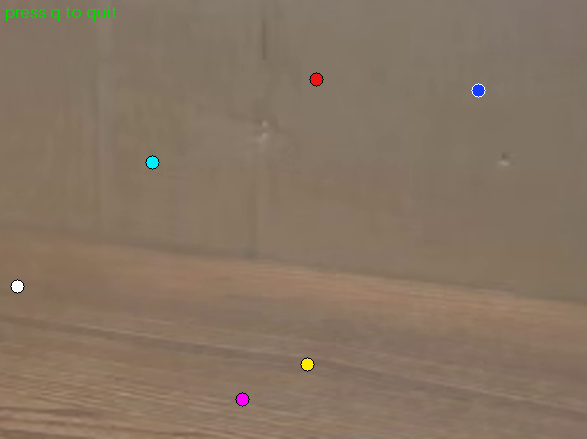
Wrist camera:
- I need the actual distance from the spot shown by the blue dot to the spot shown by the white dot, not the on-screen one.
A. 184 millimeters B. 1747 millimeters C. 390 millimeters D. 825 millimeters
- C
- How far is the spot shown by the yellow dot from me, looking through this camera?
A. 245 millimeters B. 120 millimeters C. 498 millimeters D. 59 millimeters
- C
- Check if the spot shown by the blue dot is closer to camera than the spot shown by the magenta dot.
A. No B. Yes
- A
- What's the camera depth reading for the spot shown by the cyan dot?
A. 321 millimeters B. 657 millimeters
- B
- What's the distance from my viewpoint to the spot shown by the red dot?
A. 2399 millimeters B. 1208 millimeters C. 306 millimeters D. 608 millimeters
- D
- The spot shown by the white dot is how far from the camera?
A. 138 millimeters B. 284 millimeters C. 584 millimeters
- C
